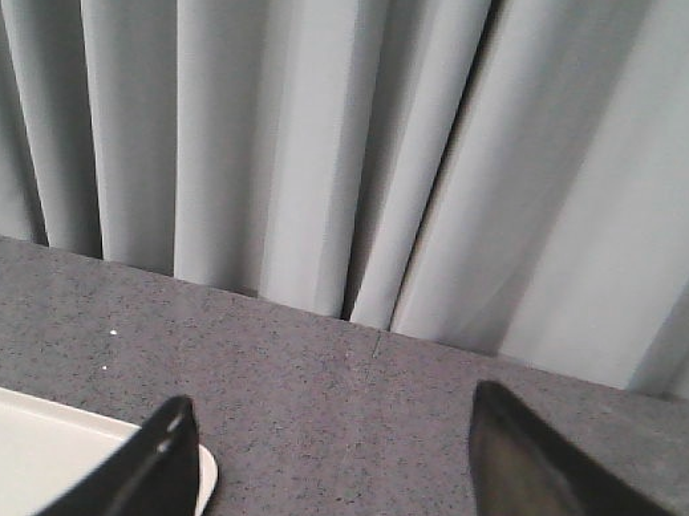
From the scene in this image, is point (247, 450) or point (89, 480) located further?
point (247, 450)

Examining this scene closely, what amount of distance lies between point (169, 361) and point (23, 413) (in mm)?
126

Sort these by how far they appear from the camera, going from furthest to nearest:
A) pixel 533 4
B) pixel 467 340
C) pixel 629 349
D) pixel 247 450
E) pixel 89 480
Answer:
pixel 467 340 → pixel 629 349 → pixel 247 450 → pixel 533 4 → pixel 89 480

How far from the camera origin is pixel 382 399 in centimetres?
59.4

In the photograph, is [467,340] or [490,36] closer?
[490,36]

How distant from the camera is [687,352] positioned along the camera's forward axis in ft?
2.128

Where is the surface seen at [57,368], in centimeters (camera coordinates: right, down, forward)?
(-25.2, 9.7, 57.2)

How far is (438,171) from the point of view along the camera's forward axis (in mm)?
594

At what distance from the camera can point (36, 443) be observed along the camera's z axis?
1.643 feet

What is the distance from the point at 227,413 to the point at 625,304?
375 millimetres

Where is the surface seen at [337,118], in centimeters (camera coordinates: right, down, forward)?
(-0.6, -11.9, 56.0)

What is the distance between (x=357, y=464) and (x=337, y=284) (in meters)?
0.197

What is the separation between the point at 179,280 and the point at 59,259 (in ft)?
0.436

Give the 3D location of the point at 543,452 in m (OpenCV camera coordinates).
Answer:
(0.026, 0.026, 0.088)

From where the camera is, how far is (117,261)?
722mm

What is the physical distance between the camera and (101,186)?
668 millimetres

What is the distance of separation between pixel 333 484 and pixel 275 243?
0.258m

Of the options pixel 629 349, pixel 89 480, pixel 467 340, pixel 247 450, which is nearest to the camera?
pixel 89 480

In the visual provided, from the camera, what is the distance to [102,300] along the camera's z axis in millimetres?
656

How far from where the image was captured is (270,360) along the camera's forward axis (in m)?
0.616

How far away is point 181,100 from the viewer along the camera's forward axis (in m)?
0.579

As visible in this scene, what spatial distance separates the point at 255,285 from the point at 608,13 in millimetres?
426

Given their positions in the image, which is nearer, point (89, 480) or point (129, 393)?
point (89, 480)
